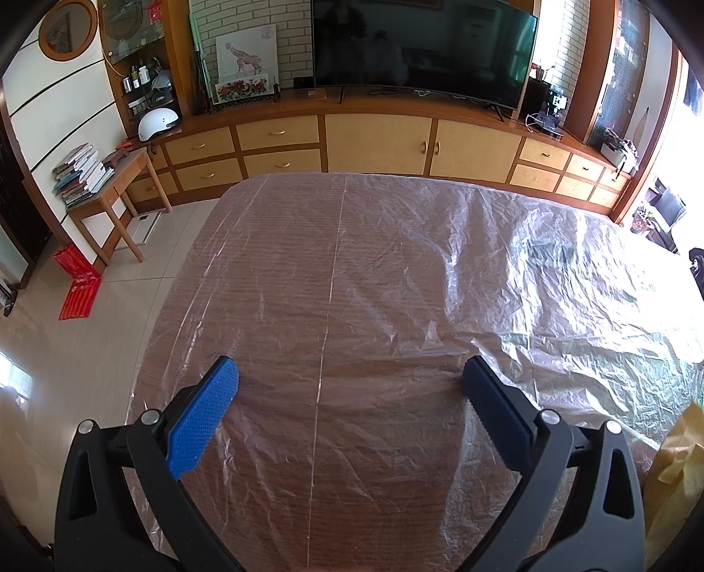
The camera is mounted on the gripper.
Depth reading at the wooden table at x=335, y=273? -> 13.8 centimetres.
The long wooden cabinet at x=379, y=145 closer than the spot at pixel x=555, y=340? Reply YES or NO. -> NO.
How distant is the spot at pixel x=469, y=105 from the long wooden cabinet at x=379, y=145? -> 66.1 centimetres.
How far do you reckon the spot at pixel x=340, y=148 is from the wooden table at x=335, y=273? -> 132.0 centimetres.
